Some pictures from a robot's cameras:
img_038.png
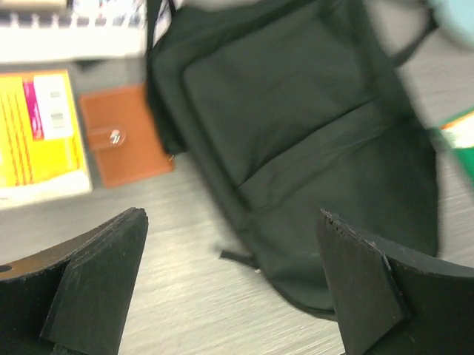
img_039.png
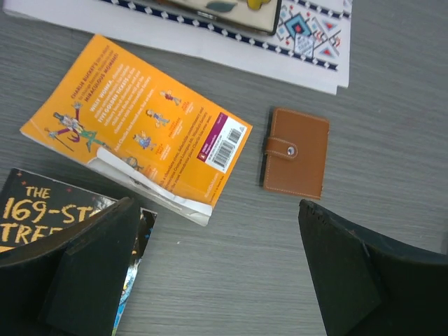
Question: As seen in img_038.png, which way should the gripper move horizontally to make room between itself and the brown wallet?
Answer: Right.

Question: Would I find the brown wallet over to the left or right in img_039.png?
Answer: Right.

